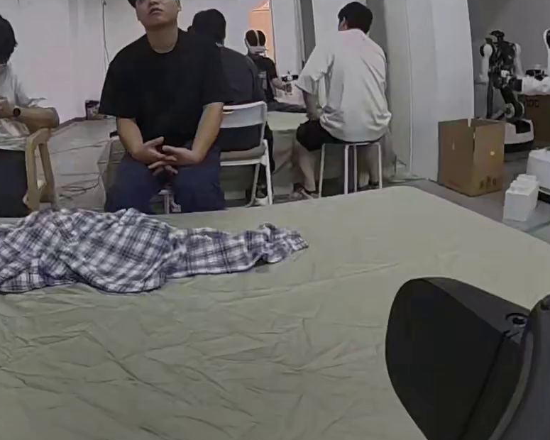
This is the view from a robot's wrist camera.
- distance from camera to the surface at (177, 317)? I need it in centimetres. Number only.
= 65.7
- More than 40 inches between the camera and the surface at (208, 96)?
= yes
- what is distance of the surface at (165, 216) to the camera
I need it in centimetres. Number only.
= 111.8
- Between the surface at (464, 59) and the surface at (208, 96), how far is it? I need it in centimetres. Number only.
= 226.9
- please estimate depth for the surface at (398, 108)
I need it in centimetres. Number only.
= 351.7
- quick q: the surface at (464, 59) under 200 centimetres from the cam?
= no
